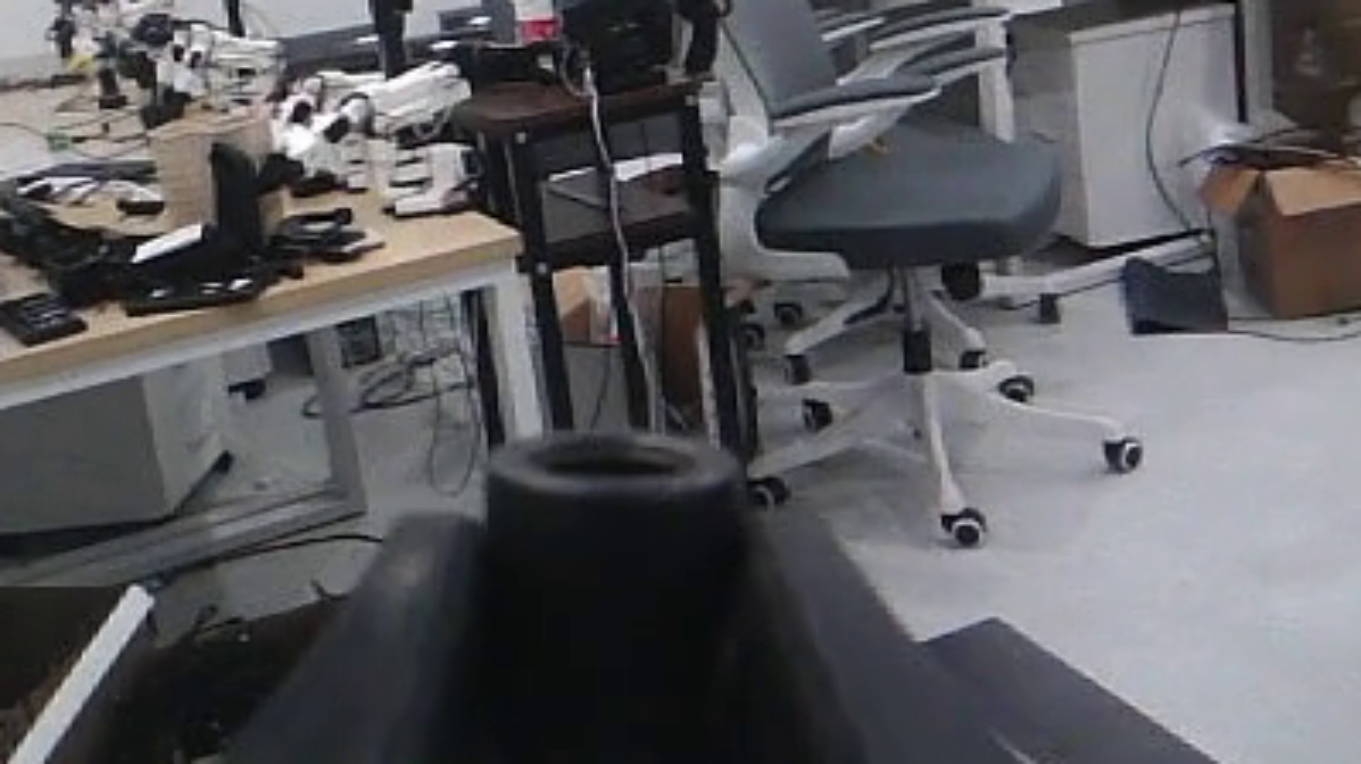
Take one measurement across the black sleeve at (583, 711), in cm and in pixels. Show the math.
Real span ≈ 1.5 cm
Edge pixels: (483, 708), (718, 716)
Span in pixels = √((718 − 483)² + (716 − 708)²) = 235 px
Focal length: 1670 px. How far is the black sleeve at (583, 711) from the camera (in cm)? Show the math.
Distance = focal length × real span ÷ span in pixels = 1670 × 1.5 ÷ 235 = 10.7 cm
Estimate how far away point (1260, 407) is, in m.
2.977
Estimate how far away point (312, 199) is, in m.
2.202
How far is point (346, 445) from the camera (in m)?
3.241
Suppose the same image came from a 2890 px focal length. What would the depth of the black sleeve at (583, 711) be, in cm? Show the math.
Distance = focal length × real span ÷ span in pixels = 2890 × 1.5 ÷ 235 = 18.4 cm
